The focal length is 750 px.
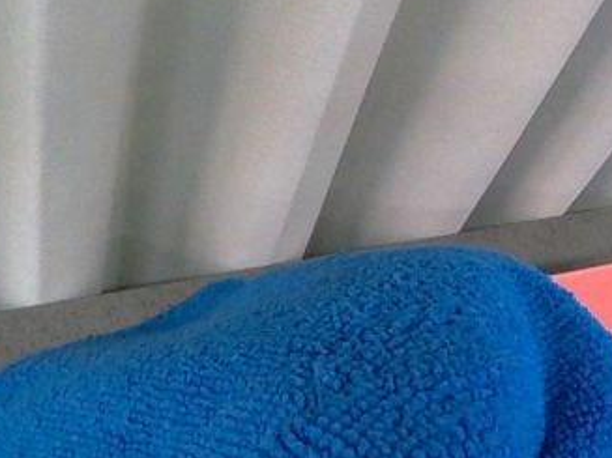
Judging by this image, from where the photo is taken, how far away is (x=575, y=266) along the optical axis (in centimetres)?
69.2

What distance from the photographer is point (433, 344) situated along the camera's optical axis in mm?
83

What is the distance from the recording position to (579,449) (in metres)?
0.102

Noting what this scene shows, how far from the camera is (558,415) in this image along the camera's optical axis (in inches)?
4.13

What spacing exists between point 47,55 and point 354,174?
10.76 inches

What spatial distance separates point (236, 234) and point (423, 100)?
16.7cm

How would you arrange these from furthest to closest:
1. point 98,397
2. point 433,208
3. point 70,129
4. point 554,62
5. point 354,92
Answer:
point 433,208 → point 554,62 → point 354,92 → point 70,129 → point 98,397

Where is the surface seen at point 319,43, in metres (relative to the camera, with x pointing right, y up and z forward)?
(0.009, 0.102, 0.435)

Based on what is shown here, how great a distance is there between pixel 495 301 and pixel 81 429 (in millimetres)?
63

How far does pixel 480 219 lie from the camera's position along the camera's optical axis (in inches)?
27.90

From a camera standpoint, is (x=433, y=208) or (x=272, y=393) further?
(x=433, y=208)

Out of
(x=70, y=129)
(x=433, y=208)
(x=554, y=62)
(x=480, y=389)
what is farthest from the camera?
(x=433, y=208)

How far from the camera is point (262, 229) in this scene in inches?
21.71

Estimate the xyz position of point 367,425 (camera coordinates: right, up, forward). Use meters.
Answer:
(0.006, -0.020, 0.075)

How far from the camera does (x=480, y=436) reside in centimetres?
7.1

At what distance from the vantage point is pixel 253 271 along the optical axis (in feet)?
1.910

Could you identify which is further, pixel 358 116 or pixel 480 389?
pixel 358 116

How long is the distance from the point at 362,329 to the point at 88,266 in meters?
0.469

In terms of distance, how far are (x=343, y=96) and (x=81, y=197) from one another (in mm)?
170

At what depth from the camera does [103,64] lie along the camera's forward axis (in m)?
0.413

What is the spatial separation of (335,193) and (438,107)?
0.360 feet

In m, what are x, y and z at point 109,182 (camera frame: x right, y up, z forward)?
(-0.121, 0.028, 0.490)

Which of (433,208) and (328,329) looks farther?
(433,208)
